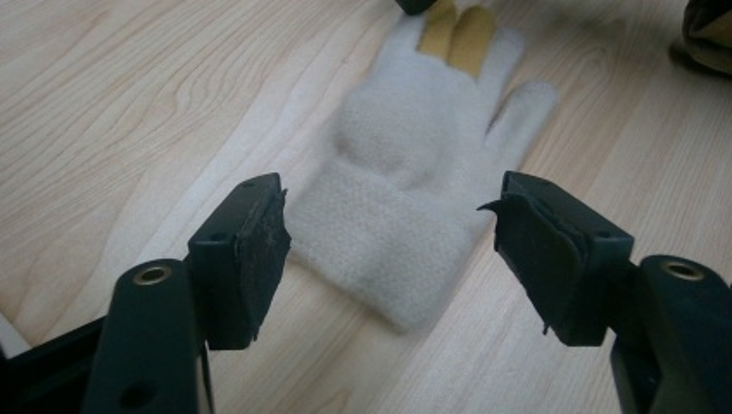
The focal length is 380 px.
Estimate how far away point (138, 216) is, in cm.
16.7
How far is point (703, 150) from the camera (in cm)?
22.4
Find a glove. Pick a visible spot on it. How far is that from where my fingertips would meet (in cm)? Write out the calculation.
Where the fingertips would meet: at (399, 213), depth: about 11.2 cm
Glove: at (387, 225), depth: about 16.4 cm
Forward = object depth - fingertip depth = 16.4 - 11.2 = 5.2 cm
Right of the fingertips: about -0.1 cm
Down from the fingertips: about 0.6 cm
Total distance = sqrt(forward^2 + right^2 + down^2) = sqrt(5.2^2 + (-0.1)^2 + 0.6^2) = 5.2 cm
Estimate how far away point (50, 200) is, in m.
0.17
